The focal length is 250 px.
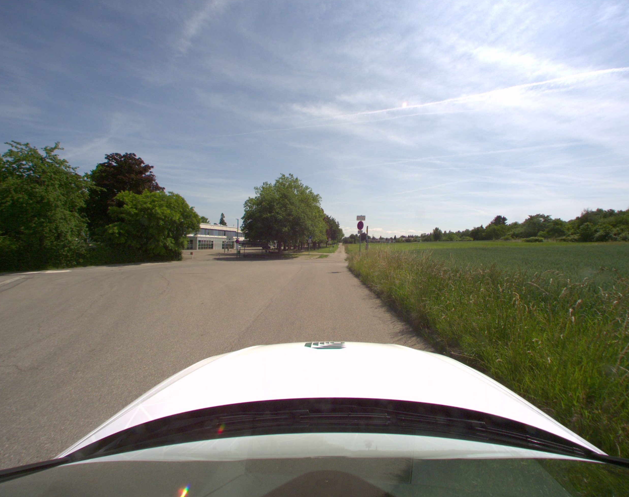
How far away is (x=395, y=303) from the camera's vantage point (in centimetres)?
593

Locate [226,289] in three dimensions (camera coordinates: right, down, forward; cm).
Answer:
(-342, 157, 971)

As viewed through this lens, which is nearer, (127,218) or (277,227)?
(127,218)

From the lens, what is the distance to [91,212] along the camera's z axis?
38.0 meters

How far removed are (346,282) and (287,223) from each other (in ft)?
86.1

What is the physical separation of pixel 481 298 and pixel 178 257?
37.3 m

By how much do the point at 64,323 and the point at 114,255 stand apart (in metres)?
28.2

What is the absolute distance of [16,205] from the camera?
79.0 ft

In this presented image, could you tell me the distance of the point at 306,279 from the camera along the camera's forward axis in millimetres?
12214

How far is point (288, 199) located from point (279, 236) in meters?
7.60

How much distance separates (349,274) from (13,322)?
12.1 metres

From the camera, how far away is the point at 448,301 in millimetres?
3908

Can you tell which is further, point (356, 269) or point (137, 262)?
point (137, 262)

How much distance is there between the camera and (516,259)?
24.1 ft

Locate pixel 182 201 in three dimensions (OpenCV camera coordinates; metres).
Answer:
(-18.46, -6.54, 35.05)

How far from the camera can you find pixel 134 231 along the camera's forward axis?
94.0 feet

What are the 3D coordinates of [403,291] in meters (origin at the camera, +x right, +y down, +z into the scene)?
(2.07, 0.99, 5.62)

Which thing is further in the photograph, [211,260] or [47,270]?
[211,260]

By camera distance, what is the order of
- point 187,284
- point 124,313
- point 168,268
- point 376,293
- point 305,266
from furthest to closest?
point 168,268
point 305,266
point 187,284
point 376,293
point 124,313

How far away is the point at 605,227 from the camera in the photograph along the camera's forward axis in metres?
54.3

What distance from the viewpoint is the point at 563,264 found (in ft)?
17.5

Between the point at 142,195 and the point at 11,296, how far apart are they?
25.2m

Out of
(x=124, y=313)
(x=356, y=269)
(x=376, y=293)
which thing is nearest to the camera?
(x=124, y=313)
